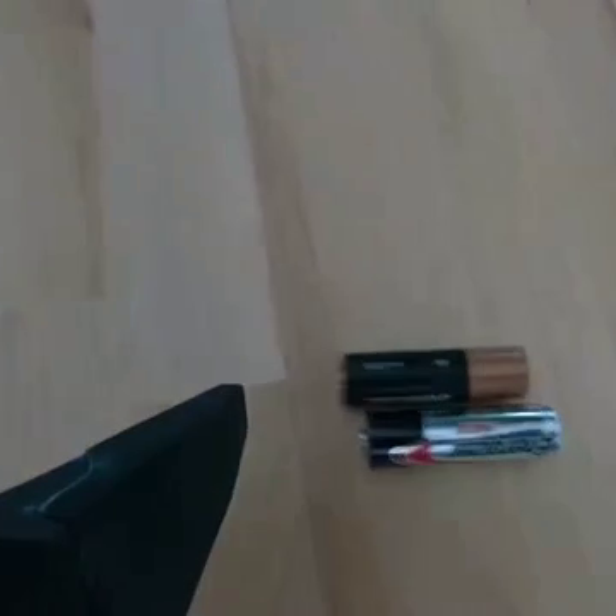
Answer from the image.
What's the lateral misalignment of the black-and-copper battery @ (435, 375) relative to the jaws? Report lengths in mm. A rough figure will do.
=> right: 3 mm
